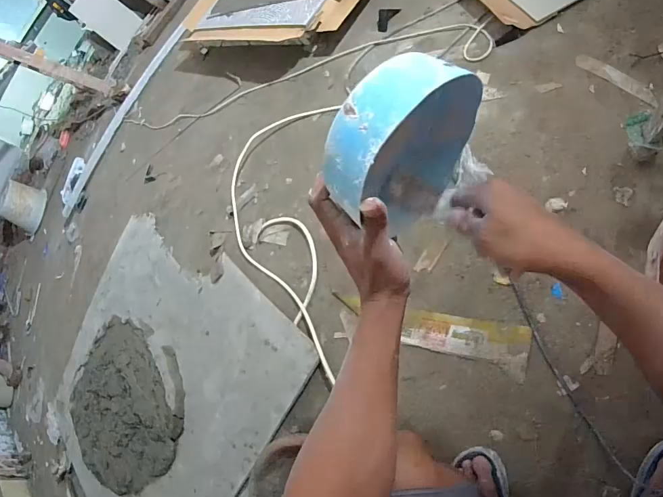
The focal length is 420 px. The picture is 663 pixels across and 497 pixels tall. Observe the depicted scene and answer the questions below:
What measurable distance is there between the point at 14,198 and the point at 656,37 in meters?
3.541

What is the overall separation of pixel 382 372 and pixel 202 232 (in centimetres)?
101.8

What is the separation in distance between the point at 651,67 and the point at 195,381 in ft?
4.523

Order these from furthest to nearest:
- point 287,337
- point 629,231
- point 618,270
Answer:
point 287,337, point 629,231, point 618,270

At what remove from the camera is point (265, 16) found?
1312mm

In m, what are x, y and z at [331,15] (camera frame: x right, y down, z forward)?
(-0.020, -0.707, 1.134)

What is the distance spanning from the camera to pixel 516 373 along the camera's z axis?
2.212 ft

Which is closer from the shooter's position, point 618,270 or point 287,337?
point 618,270

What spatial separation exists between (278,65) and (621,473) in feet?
4.811

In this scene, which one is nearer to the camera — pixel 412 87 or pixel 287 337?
pixel 412 87

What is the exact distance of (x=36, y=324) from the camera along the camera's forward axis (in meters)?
2.026

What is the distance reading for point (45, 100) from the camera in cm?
356.7

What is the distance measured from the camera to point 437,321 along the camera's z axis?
78.9 cm

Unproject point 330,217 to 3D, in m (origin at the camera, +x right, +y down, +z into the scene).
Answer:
(-0.001, -0.027, 0.368)

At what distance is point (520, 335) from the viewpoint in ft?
2.267

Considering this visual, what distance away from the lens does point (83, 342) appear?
1488 mm

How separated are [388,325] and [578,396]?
0.476 metres

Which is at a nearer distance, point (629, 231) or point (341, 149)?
point (341, 149)

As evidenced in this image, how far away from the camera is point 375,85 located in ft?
0.961

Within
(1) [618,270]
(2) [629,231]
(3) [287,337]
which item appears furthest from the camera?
(3) [287,337]

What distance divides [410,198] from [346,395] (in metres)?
0.199

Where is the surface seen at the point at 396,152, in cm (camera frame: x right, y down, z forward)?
(6.4, -9.5, 40.3)

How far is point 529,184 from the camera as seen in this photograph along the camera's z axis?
75.5cm
